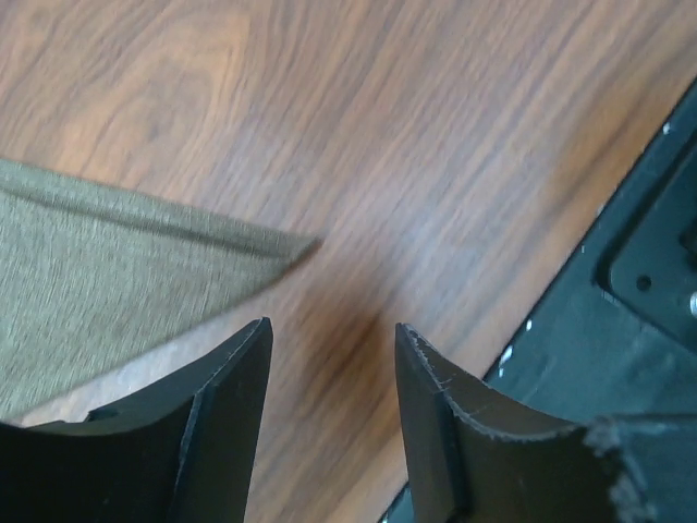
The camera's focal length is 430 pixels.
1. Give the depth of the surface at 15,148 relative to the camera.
6.8 inches.
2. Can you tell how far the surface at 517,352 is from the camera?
7.0 inches.
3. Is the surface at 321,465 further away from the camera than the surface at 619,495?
Yes.
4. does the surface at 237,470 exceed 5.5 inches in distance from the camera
No.
